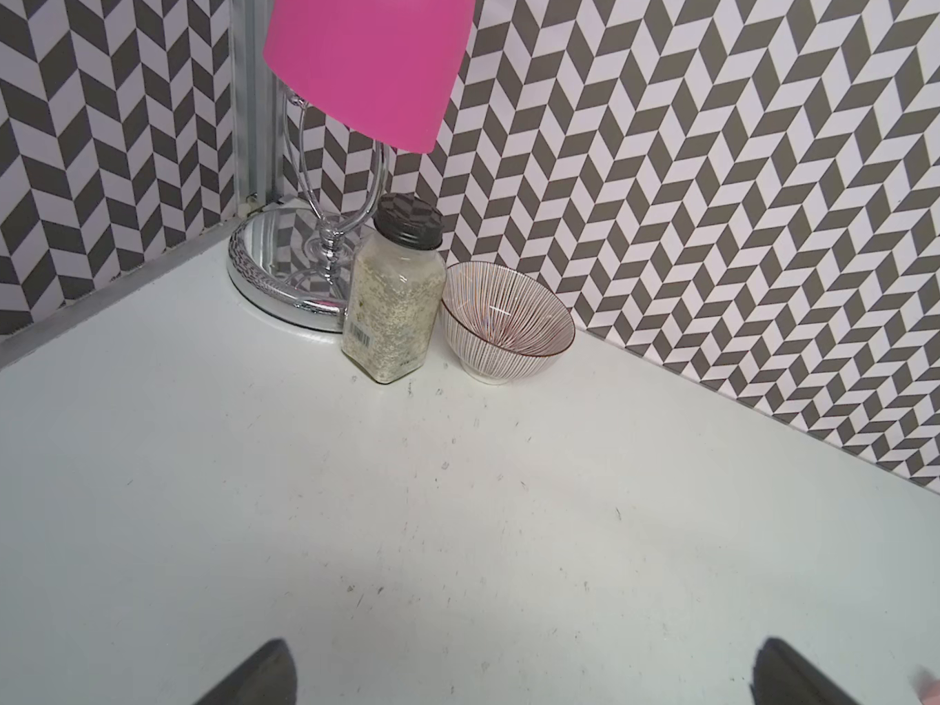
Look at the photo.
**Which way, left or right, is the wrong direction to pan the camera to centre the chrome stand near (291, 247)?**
right

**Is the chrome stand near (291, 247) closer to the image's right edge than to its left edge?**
no

